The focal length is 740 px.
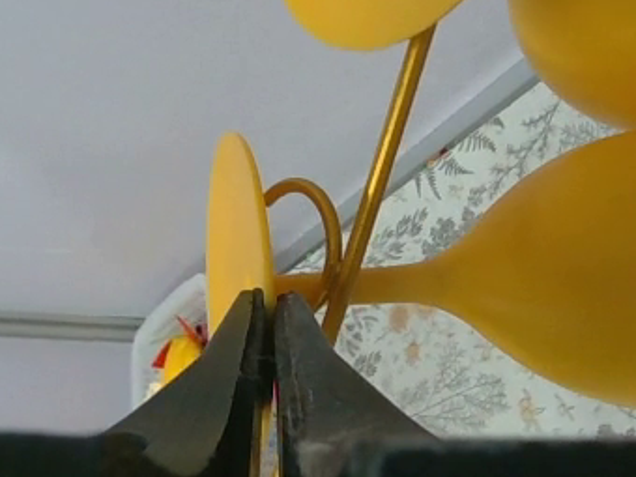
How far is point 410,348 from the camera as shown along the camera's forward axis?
66.0cm

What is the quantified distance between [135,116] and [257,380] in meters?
0.527

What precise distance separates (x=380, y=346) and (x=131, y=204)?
282 mm

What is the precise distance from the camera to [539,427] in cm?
53.1

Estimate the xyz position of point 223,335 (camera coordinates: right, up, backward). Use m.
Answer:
(-0.015, -0.015, -0.115)

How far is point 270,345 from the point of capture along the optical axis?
121 mm

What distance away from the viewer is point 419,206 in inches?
26.45

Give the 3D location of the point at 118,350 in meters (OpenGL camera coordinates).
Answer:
(-0.288, -0.162, -1.049)

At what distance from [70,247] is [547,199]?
0.710 m

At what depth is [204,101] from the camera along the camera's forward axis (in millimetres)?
586

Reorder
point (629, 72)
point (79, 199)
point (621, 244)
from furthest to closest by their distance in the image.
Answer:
point (79, 199), point (629, 72), point (621, 244)

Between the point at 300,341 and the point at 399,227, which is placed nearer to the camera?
the point at 300,341

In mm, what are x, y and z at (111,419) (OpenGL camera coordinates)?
(-286, -250, -1003)

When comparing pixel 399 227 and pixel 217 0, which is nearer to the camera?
pixel 217 0

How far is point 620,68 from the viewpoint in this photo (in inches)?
7.54

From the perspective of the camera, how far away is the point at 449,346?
0.618m

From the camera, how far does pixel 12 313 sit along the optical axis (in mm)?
962

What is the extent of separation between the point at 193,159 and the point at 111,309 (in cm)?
41.0

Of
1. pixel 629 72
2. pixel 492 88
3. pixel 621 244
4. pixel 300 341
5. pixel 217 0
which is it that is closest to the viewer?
pixel 300 341

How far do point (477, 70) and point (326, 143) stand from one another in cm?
15.1

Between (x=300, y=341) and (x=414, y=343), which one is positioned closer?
(x=300, y=341)

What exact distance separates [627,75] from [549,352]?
0.078m

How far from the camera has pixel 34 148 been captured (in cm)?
61.0
